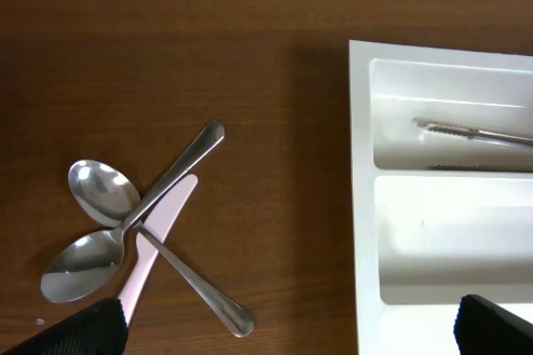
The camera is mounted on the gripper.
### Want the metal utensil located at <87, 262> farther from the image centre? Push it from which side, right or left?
right

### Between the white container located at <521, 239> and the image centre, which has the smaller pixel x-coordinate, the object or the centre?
the centre

